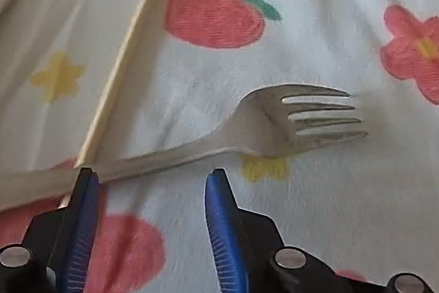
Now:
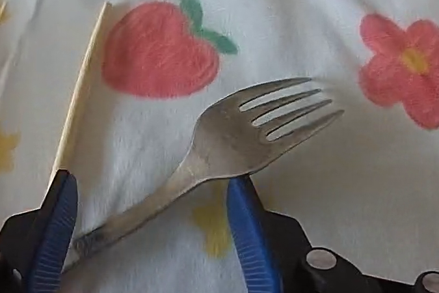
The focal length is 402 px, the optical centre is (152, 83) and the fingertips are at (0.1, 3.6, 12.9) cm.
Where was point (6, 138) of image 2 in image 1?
[72, 68]
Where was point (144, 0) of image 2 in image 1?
out of view
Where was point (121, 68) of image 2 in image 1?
[180, 20]
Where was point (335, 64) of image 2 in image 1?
[361, 42]
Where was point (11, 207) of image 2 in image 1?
[71, 130]
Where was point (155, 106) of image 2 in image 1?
[208, 54]
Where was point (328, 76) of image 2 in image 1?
[354, 50]
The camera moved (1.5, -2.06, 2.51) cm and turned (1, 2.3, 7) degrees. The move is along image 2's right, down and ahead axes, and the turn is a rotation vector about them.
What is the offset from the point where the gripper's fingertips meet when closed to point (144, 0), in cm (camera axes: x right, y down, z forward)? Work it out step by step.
In image 1: out of view, so can't triangulate
Estimated depth ~ 17.6 cm
Right of the camera = (x - centre x) * depth / focal length = (144 - 152) * 17.6 / 402 = -0.4 cm
Down from the camera = (y - centre y) * depth / focal length = (0 - 83) * 17.6 / 402 = -3.6 cm
Offset = (right, down, depth) - fingertips = (-0.4, -3.6, 17.6) - (0.1, 3.6, 12.9) = (-0.5, -7.2, 4.7) cm
Between the fingers? no
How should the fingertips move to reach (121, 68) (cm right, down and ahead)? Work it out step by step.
In image 1: (180, 20)
Lens distortion: small
Corrected for the turn = (180, 20) rotated by (-1, -2.3, -7) degrees = (156, 25)
Shift in y = 25 - 68 = -43 px
Pixels from centre = 25 - 83 = -58 px
Depth = (focal length * move down - pixels from centre * move ahead) / shift = (402 * (-2.06) - (-58) * 2.51) / (-43) = (-828.12 - (-145.58)) / (-43) = -682.54 / (-43) = 15.9 cm
Right of the camera = (x - centre x) * depth / focal length = (121 - 152) * 15.9 / 402 = -1.2 cm
Down from the camera = (y - centre y) * depth / focal length = (68 - 83) * 15.9 / 402 = -0.6 cm
Offset = (right, down, depth) - fingertips = (-1.2, -0.6, 15.9) - (0.1, 3.6, 12.9) = (-1.3, -4.2, 3.0) cm
Between the fingers? no
